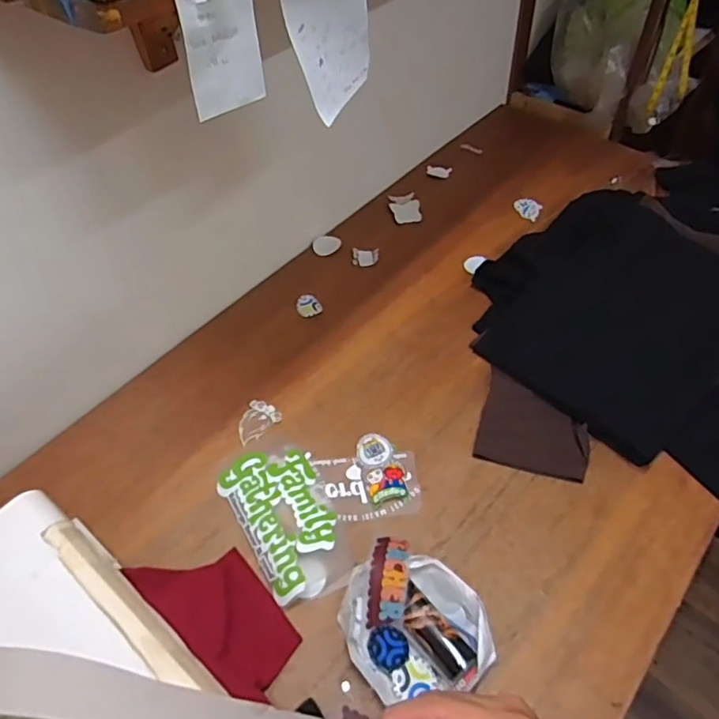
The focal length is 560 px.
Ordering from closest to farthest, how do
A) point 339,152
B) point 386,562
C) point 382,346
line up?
point 386,562, point 382,346, point 339,152

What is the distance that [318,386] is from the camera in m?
0.997

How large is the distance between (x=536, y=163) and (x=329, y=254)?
0.624 metres

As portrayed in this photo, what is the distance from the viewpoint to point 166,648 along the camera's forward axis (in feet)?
1.949

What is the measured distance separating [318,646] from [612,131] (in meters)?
1.380

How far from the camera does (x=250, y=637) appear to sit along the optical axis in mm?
729

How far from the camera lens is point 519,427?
92.3cm

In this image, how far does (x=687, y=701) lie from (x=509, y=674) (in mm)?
984

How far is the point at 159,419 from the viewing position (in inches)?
38.85

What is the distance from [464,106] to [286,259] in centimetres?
65.2

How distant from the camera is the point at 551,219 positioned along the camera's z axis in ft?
4.056

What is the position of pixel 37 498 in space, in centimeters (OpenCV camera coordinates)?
(-41.1, 17.8, 71.4)

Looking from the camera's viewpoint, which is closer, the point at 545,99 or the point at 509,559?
the point at 509,559

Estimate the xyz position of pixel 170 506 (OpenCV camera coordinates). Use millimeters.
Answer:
(-299, 233, 885)

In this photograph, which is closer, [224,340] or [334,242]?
[224,340]

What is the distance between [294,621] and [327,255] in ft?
2.443

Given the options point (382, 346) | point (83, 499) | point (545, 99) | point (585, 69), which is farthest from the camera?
point (545, 99)

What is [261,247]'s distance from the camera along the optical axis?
1.147 meters

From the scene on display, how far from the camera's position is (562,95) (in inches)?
58.22

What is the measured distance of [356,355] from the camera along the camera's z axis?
40.63 inches

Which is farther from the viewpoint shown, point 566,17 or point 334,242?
point 566,17

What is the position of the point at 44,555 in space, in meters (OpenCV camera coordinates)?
(-0.368, 0.229, 0.653)

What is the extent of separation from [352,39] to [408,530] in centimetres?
64.8
